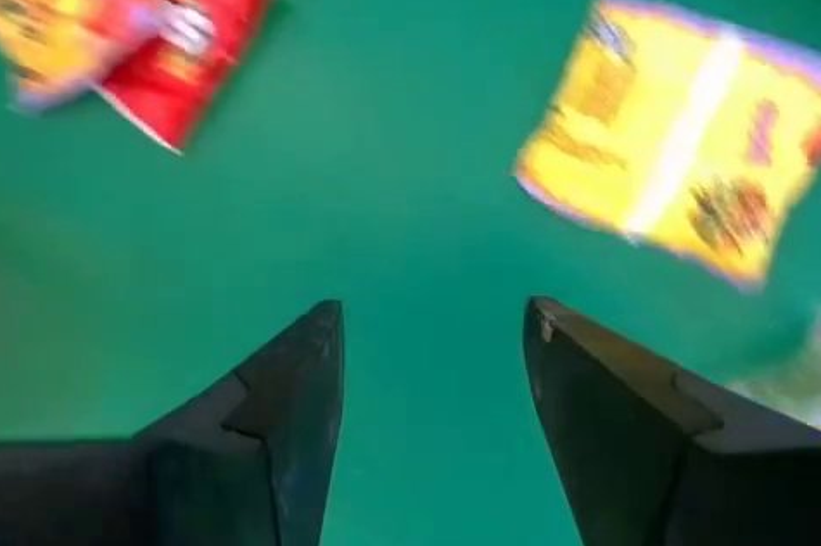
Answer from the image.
The real-world width of the yellow packet is close to 8.2 cm.
From the look of it, the yellow packet is 17.5 cm from the camera.
